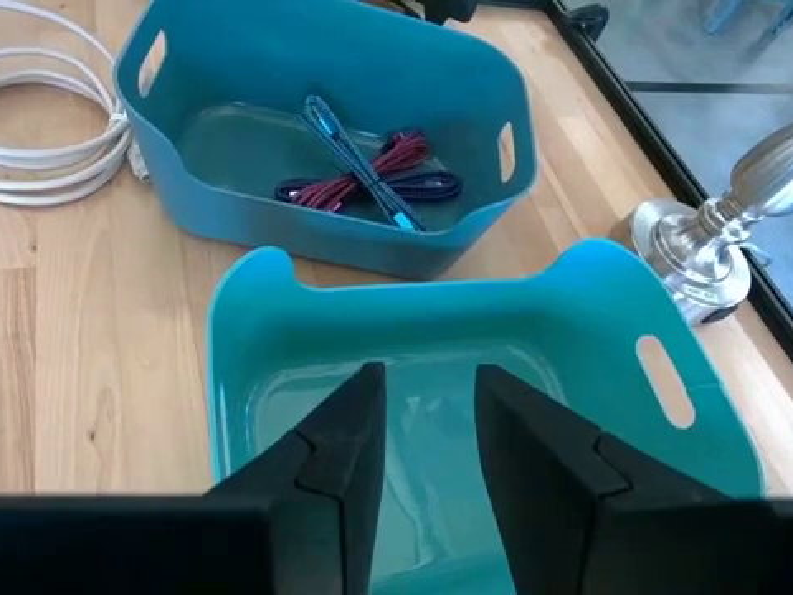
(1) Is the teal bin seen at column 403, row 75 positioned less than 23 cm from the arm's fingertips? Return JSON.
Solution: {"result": false}
